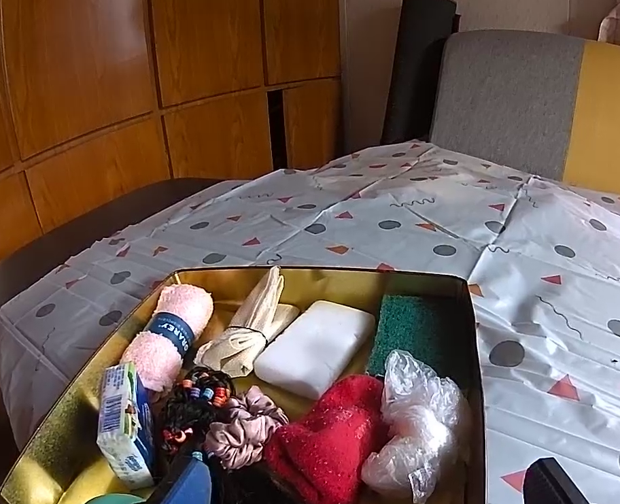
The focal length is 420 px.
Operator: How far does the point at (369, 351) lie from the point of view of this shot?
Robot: approx. 12.1 inches
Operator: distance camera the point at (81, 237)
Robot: approx. 28.4 inches
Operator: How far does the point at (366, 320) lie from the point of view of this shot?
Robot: approx. 13.1 inches
